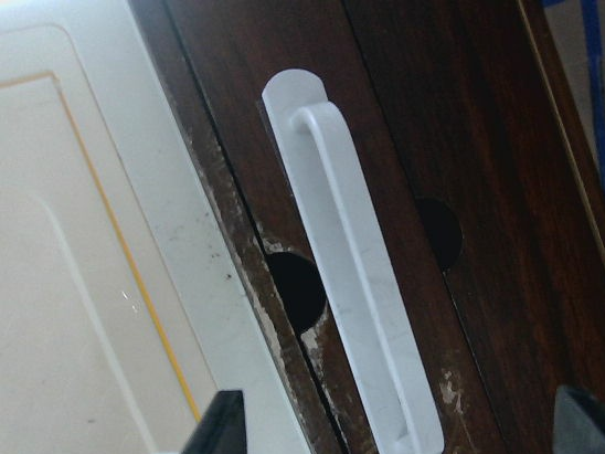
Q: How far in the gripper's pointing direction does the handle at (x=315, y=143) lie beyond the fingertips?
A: About 8.5 cm, forward only.
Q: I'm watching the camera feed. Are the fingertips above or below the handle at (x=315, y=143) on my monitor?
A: The fingertips appear below the handle at (x=315, y=143) in the photo.
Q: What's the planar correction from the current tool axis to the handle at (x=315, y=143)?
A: It's 3.4 cm left and 7.6 cm up in the gripper's frame.
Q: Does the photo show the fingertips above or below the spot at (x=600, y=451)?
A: The fingertips appear above the spot at (x=600, y=451) in the photo.
